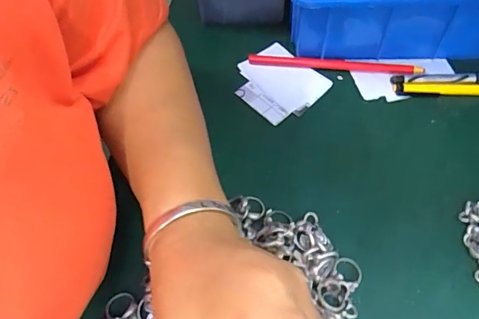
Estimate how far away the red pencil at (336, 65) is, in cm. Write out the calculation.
Edge pixels: (248, 60), (425, 71)
Actual size across the view ≈ 17.6 cm
Size in the image = √((425 - 248)² + (71 - 60)²) = 177 px
Focal length ≈ 430 px
Distance = focal length · actual size / size in the image = 430 · 17.6 / 177 = 42.8 cm
